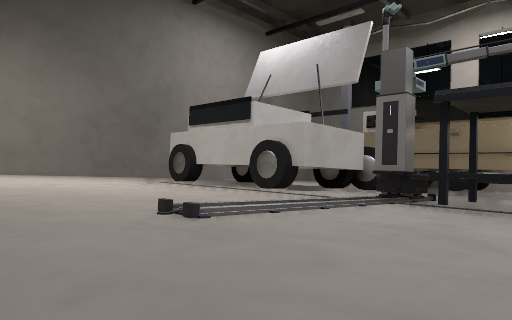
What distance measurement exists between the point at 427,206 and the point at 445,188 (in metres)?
0.41

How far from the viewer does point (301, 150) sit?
448.4 centimetres

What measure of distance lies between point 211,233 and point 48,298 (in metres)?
0.64

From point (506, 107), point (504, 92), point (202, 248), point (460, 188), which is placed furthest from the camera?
point (460, 188)

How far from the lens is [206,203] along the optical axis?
1814 millimetres

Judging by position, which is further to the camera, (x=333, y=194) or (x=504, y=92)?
(x=333, y=194)

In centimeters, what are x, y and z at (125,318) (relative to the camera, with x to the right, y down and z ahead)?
(-17.1, 20.8, 48.2)

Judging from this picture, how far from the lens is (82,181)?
15.178 feet

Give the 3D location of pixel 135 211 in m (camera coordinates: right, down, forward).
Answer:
(-0.548, 0.234, 1.669)

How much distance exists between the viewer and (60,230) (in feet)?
3.64

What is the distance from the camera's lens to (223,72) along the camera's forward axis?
9.27m

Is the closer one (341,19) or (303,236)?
(303,236)

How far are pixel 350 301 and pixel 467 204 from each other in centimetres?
303.0

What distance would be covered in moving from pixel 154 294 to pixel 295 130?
13.394 ft

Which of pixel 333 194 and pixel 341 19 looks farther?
pixel 341 19

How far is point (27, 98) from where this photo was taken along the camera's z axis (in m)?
6.21

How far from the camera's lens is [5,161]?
5.99 metres

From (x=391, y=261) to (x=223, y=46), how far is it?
9.02 m

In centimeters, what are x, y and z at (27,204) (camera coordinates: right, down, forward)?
(-110.6, 21.5, 177.8)

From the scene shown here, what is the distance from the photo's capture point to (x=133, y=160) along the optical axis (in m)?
7.57

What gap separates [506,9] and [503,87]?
7239mm

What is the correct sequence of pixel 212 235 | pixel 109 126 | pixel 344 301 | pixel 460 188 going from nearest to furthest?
pixel 344 301 < pixel 212 235 < pixel 460 188 < pixel 109 126

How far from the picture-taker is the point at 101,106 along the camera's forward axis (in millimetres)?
7097
